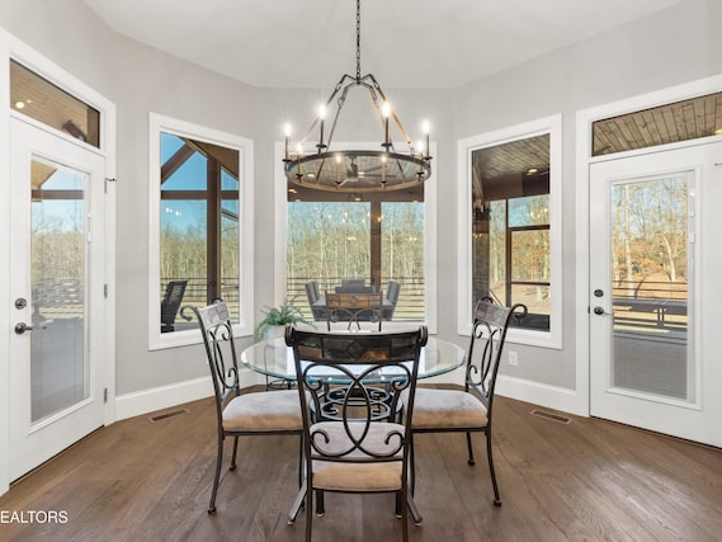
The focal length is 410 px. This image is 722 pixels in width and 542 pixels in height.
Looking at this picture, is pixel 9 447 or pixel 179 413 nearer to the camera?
pixel 9 447

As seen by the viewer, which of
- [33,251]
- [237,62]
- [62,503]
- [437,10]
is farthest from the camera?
[237,62]

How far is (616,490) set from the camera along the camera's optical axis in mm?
2274

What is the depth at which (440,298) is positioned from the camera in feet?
14.2

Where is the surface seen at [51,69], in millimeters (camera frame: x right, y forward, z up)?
(-1964, 2594, 1279)

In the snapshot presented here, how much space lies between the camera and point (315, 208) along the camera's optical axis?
445 cm

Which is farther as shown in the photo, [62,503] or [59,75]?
[59,75]

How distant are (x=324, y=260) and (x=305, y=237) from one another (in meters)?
0.32

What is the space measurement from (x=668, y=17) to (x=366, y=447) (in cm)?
362

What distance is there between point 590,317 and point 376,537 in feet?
8.30

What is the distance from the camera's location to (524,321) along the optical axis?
3.89 metres

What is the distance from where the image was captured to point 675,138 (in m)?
2.97

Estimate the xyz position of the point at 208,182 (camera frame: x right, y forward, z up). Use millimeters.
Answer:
(-1476, 3972, 860)

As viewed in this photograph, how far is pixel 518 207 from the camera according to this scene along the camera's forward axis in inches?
156

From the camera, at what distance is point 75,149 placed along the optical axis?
2.81m

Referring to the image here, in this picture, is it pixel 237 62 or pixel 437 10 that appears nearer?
pixel 437 10

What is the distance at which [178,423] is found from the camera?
3.22 meters

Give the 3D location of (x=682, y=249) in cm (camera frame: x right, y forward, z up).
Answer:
(231, 297, 16)

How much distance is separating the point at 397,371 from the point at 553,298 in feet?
7.26

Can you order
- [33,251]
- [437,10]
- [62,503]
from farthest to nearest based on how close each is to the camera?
[437,10] → [33,251] → [62,503]

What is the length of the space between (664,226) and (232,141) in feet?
12.3

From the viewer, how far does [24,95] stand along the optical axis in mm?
2418

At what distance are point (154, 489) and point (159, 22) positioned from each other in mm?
3260
